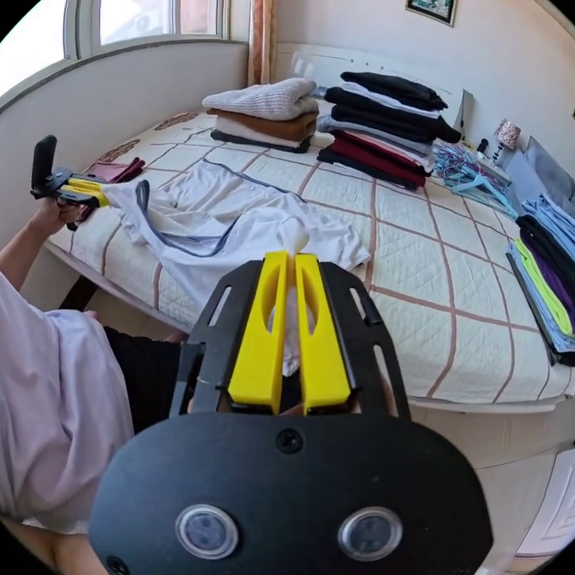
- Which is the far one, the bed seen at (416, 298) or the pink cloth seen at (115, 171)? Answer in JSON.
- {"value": "pink cloth"}
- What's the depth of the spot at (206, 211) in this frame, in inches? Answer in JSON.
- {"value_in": 15.9}
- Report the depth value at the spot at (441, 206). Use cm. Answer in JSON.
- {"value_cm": 51.0}
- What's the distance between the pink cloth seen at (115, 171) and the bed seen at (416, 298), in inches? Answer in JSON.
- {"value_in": 34.2}
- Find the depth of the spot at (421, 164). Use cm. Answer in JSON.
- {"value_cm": 44.6}
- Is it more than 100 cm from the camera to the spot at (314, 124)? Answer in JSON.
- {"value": false}
